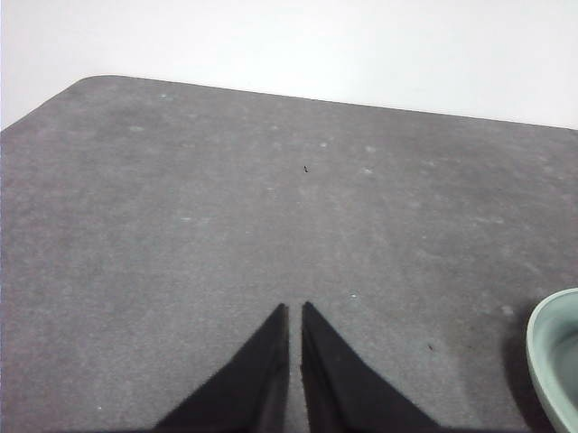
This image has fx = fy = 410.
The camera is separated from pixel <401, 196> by 453 mm.
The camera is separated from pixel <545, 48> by 676 mm.
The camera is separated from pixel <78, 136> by 477 mm.
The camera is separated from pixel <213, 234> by 350 mm.
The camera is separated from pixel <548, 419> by 241 mm.
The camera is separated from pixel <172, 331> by 261 mm.
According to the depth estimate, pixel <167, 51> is 665 mm from the camera.
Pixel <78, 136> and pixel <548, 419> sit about 511 mm from each other.
